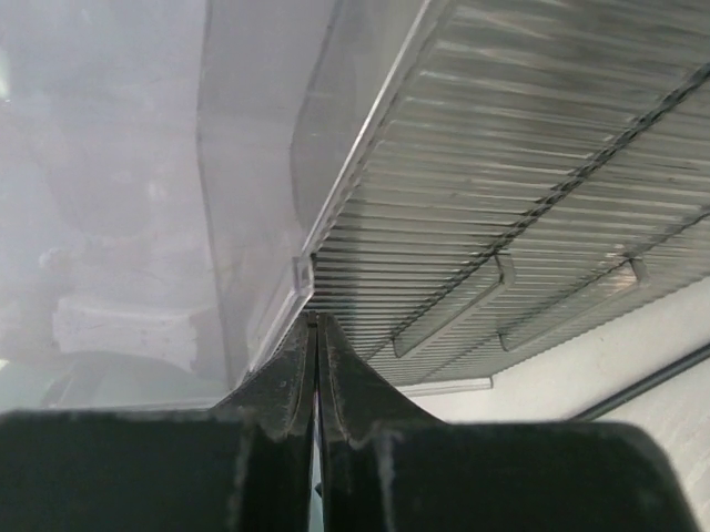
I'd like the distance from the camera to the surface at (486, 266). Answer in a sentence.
In this image, the depth of the surface at (486, 266) is roughly 14.3 cm.
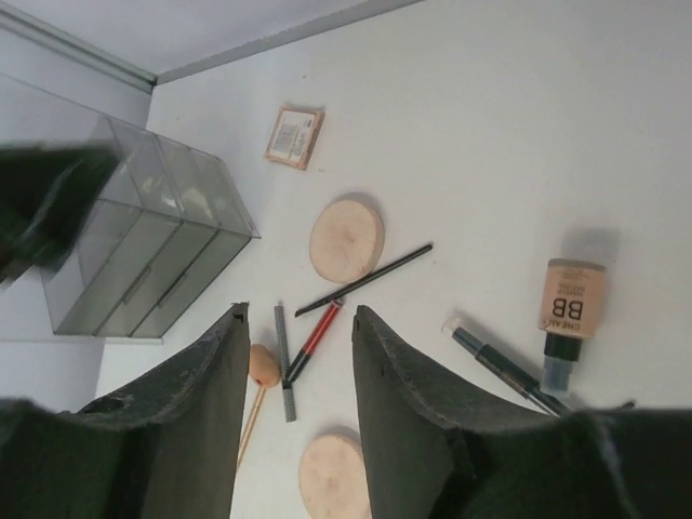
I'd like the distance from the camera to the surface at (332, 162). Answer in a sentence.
In this image, the depth of the surface at (332, 162) is roughly 53.3 cm.
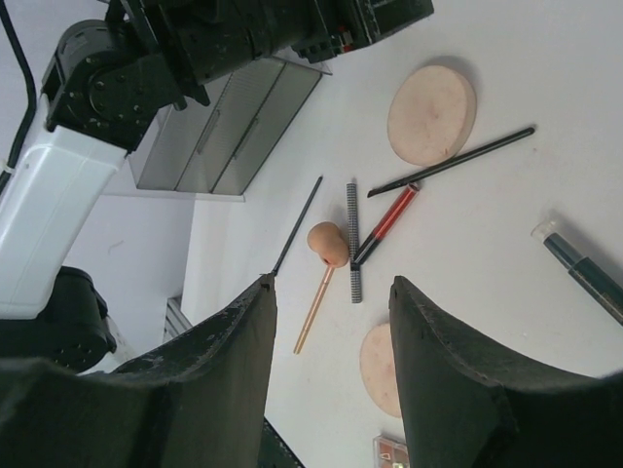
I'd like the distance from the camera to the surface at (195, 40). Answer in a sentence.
In this image, the depth of the surface at (195, 40) is roughly 28.6 cm.
